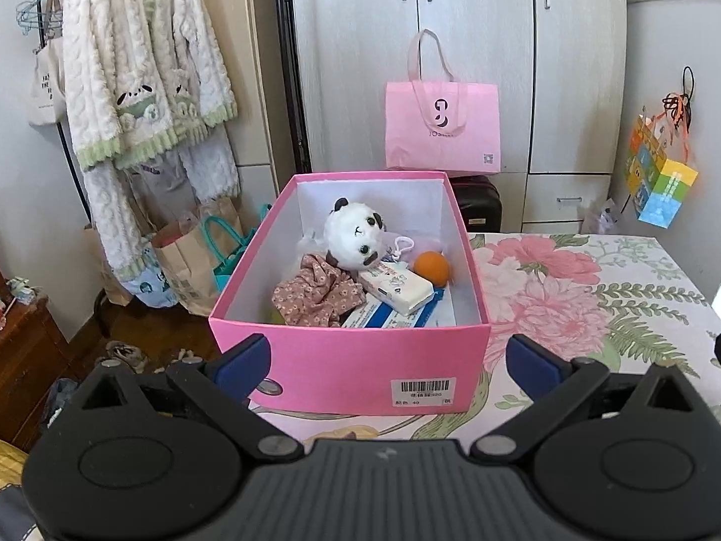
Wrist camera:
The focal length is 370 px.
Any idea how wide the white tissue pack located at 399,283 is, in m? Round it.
0.05 metres

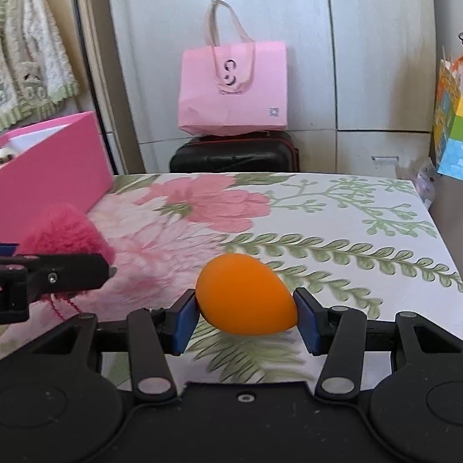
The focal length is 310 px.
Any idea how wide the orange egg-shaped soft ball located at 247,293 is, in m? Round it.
0.04 metres

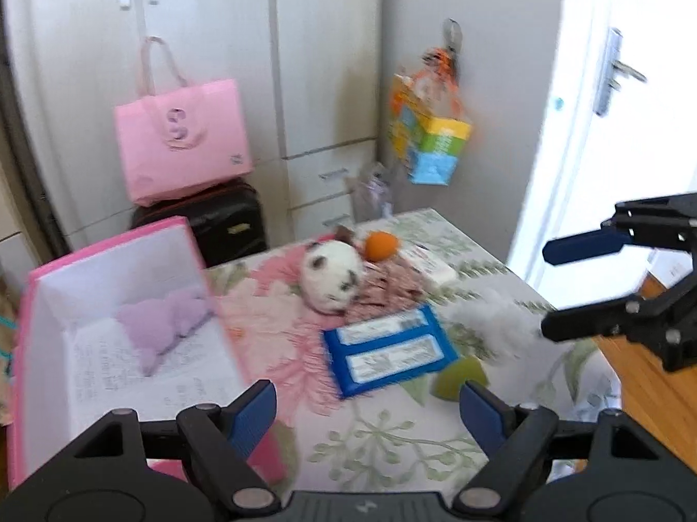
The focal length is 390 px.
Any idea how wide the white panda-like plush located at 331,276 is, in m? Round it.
0.07 metres

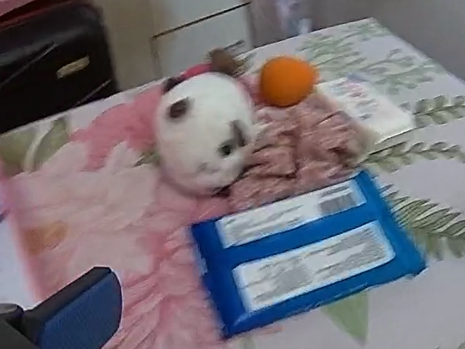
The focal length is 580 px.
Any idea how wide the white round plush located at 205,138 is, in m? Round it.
0.07 metres

